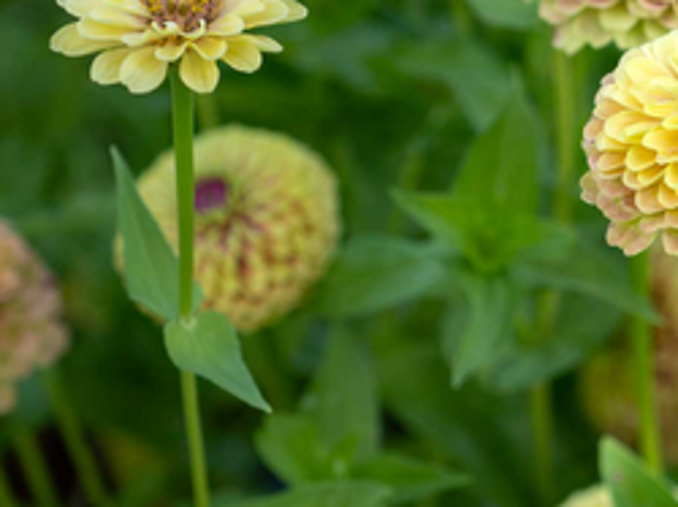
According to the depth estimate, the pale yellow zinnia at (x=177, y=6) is 0.506 metres from the camera.
